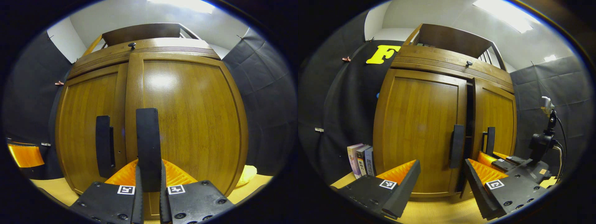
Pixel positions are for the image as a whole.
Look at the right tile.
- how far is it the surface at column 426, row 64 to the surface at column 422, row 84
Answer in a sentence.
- Measured point to point, the surface at column 426, row 64 and the surface at column 422, row 84 are 9.4 cm apart.
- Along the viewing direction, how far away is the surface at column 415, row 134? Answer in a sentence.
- From the viewpoint of this photo, the surface at column 415, row 134 is 26.2 cm away.
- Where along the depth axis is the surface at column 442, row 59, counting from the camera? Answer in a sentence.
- The distance between the camera and the surface at column 442, row 59 comes out to 33.4 cm.
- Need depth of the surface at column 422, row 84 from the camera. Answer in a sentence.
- In this image, the depth of the surface at column 422, row 84 is roughly 29.4 cm.
